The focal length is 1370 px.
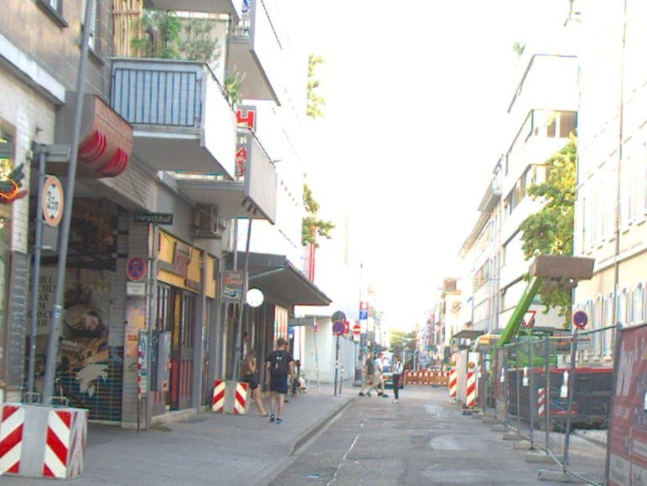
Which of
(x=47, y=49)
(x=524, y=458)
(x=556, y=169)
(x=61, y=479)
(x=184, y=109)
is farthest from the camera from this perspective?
(x=556, y=169)

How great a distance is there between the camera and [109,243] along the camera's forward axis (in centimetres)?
2532

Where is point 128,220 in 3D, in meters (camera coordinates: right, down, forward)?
(-3.55, -0.38, 25.37)

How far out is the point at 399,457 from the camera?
77.1ft

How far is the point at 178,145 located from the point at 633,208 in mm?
24013

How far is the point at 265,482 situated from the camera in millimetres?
18608

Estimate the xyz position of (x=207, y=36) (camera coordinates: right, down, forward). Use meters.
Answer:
(-1.75, -2.97, 21.25)

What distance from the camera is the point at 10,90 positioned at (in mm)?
15991

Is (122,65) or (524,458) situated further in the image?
(524,458)

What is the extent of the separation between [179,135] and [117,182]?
4.29ft

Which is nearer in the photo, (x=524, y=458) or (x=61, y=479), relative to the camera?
(x=61, y=479)

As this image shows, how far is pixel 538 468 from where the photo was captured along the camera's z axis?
21480 millimetres

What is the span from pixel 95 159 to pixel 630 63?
29204 millimetres

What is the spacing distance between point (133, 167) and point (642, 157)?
79.8 feet

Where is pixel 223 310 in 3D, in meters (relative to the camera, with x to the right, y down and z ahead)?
(-2.50, 1.63, 34.75)

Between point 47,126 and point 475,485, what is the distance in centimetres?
705

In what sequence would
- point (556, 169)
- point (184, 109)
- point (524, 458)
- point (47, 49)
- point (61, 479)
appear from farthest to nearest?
point (556, 169) > point (524, 458) > point (184, 109) > point (47, 49) > point (61, 479)

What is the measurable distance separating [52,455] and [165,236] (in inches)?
454

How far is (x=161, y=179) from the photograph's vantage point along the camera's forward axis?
82.4 ft

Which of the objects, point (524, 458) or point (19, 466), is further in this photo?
point (524, 458)

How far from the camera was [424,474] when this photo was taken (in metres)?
19.8

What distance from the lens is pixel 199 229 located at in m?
30.0

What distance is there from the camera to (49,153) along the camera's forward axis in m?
17.1
